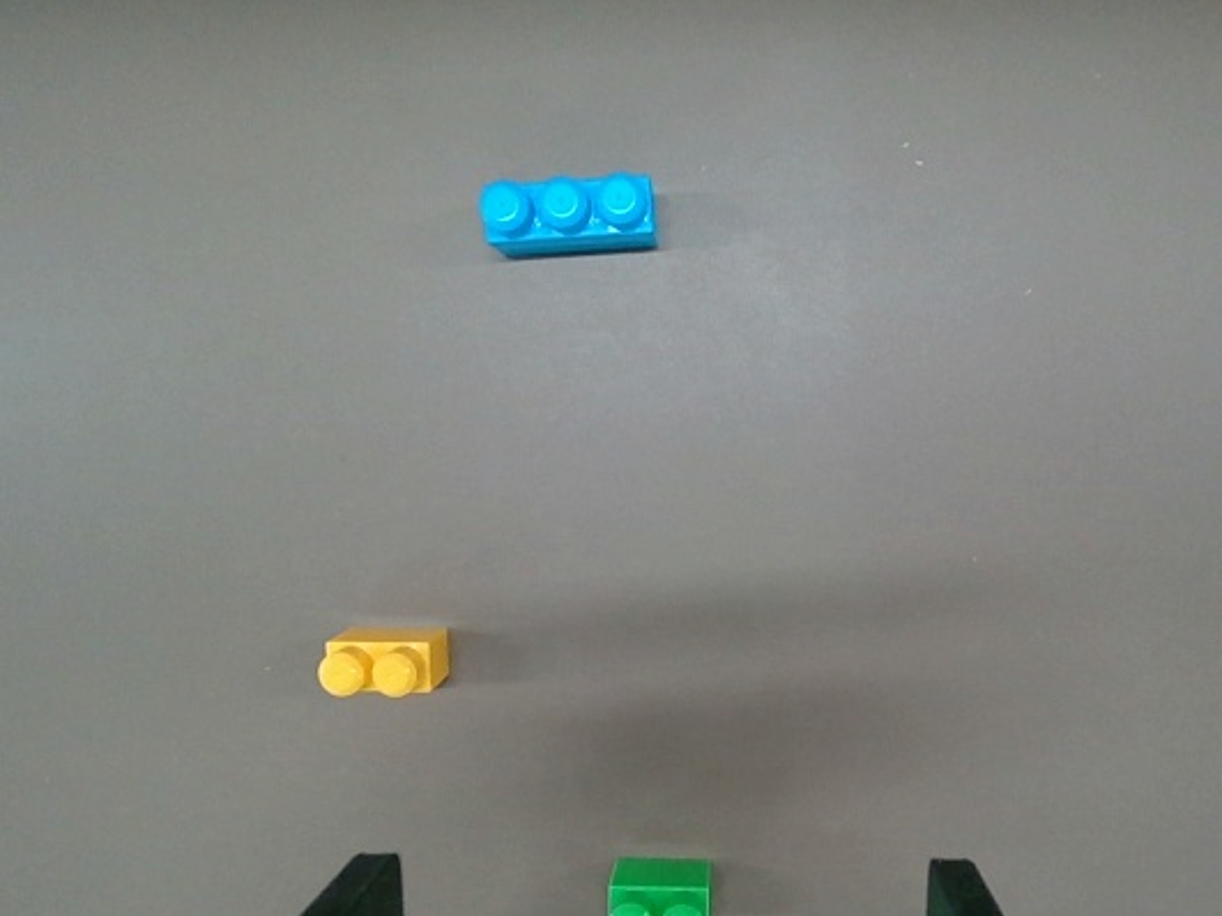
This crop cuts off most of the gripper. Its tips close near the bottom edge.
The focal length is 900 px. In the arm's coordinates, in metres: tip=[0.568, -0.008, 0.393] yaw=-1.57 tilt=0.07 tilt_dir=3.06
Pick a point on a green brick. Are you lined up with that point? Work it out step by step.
Green brick: pixel (659, 894)
Going straight down, the gripper lands at: (712, 538)
Gap right in the image ≈ -0.037 m
Gap up in the image ≈ -0.216 m
Image right, in the arm's axes = (cos(yaw), sin(yaw)) = (cos(-1.57), sin(-1.57)) = (0.001, -1.000)
Image up, in the arm's axes = (-sin(yaw), cos(yaw)) = (1.000, 0.001)
Move = gap right · image right + gap up · image up = -0.037 · (0.001, -1.000) + (-0.216) · (1.000, 0.001) = (-0.216, 0.037) m
Goal = tip + move = (0.568, -0.008) + (-0.216, 0.037) = (0.352, 0.029) m
Length of the move = √((-0.216)² + 0.037²) = 0.219 m
Lined up (within 0.02 m)? 0.219 ≥ 0.02, so no
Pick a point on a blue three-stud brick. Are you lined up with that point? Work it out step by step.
Blue three-stud brick: pixel (562, 215)
Going straight down, the gripper lands at: (712, 538)
Gap right in the image ≈ -0.077 m
Gap up in the image ≈ 0.189 m
Image right, in the arm's axes = (cos(yaw), sin(yaw)) = (cos(-1.57), sin(-1.57)) = (0.001, -1.000)
Image up, in the arm's axes = (-sin(yaw), cos(yaw)) = (1.000, 0.001)
Move = gap right · image right + gap up · image up = -0.077 · (0.001, -1.000) + 0.189 · (1.000, 0.001) = (0.189, 0.077) m
Goal = tip + move = (0.568, -0.008) + (0.189, 0.077) = (0.757, 0.069) m
Length of the move = √(0.189² + 0.077²) = 0.204 m
Lined up (within 0.02 m)? 0.204 ≥ 0.02, so no
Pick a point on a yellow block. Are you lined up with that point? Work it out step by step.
Yellow block: pixel (367, 659)
Going straight down, the gripper lands at: (712, 538)
Gap right in the image ≈ -0.205 m
Gap up in the image ≈ -0.060 m
Image right, in the arm's axes = (cos(yaw), sin(yaw)) = (cos(-1.57), sin(-1.57)) = (0.001, -1.000)
Image up, in the arm's axes = (-sin(yaw), cos(yaw)) = (1.000, 0.001)
Move = gap right · image right + gap up · image up = -0.205 · (0.001, -1.000) + (-0.060) · (1.000, 0.001) = (-0.060, 0.205) m
Goal = tip + move = (0.568, -0.008) + (-0.060, 0.205) = (0.508, 0.197) m
Length of the move = √((-0.060)² + 0.205²) = 0.214 m
Lined up (within 0.02 m)? 0.214 ≥ 0.02, so no
